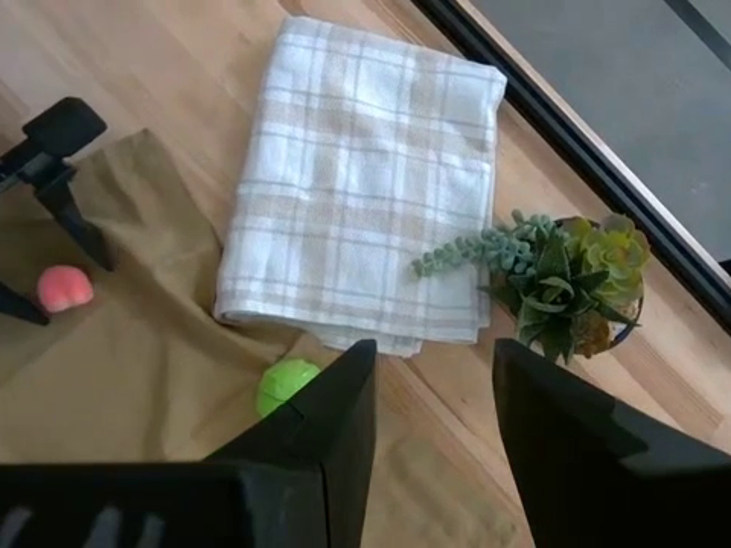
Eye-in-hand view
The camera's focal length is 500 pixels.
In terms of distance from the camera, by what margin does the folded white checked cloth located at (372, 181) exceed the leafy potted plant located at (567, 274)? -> 0.069 metres
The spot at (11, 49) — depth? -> 0.398 metres
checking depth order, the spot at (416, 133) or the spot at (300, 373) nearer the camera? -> the spot at (300, 373)
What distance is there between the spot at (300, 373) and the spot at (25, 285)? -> 0.210 metres
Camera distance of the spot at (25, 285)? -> 0.368 metres
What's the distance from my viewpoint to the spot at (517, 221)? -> 0.379 metres
